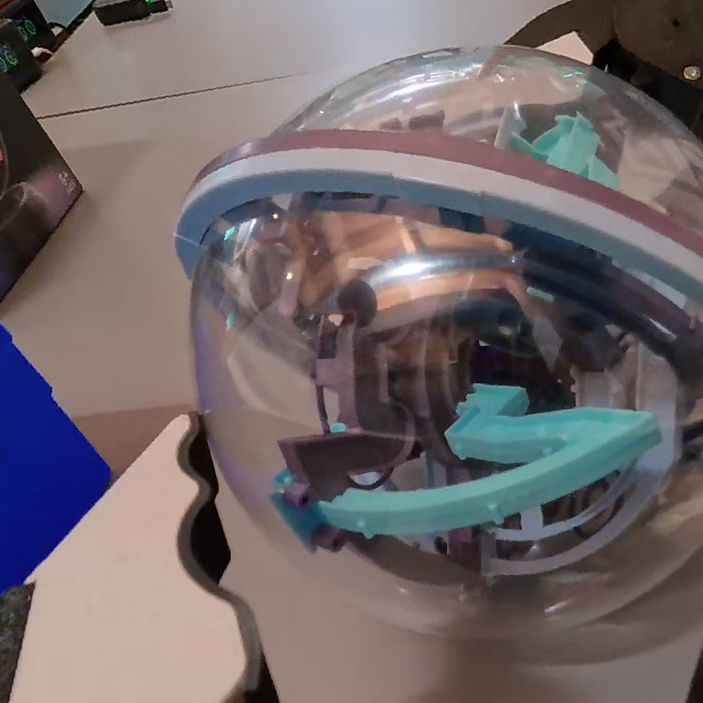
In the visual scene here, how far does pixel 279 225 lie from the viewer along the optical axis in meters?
0.13

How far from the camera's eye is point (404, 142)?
0.363 feet

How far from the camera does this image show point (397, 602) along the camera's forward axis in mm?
135

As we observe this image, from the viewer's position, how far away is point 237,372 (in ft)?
0.43

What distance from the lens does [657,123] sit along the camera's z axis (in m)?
0.14

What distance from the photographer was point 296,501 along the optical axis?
0.13m

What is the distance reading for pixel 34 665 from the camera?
0.08 m

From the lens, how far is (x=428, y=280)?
115 mm
